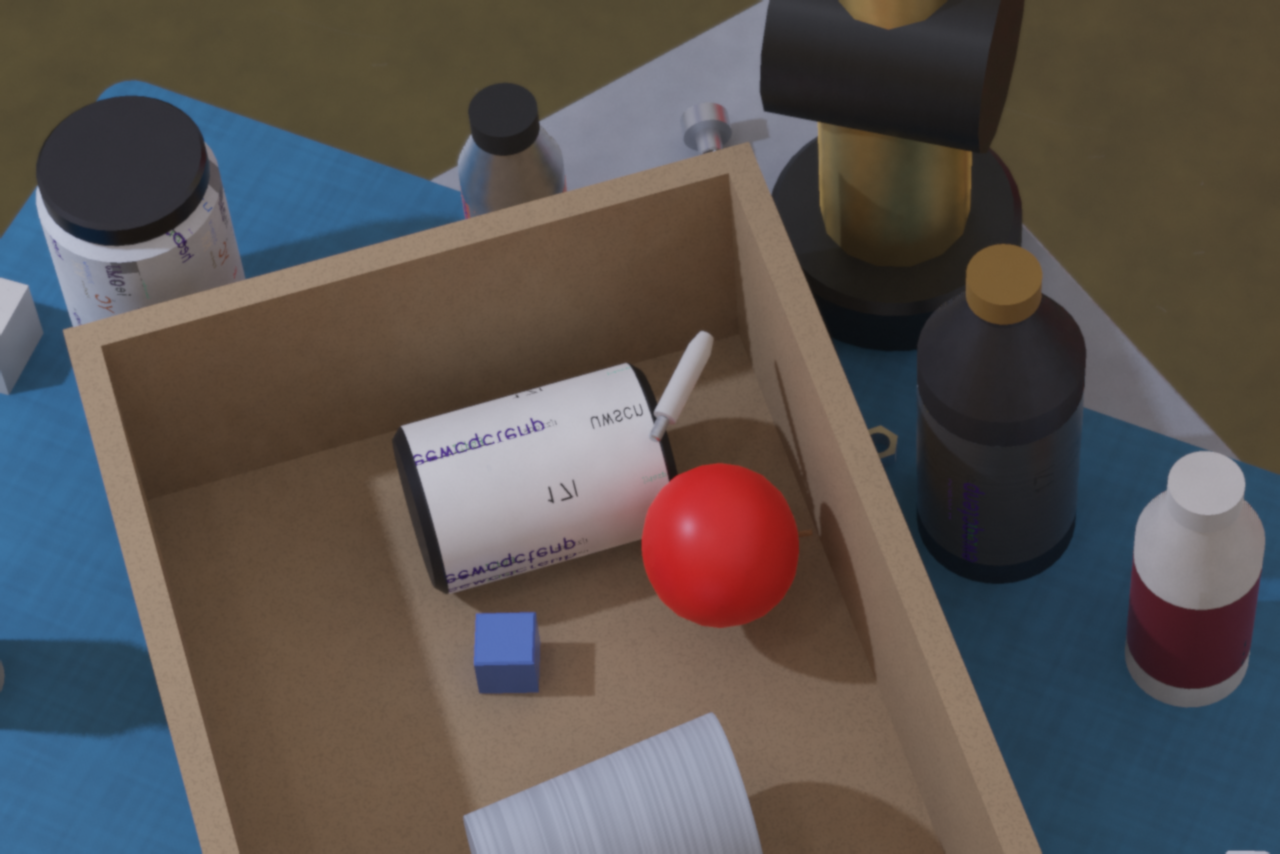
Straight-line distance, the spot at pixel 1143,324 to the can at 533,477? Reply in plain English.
Estimated: 1.2 m.
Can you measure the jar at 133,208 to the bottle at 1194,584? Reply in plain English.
Looks like 0.5 m.
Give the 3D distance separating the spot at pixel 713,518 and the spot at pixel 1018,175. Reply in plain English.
Roughly 1.3 m in a straight line.
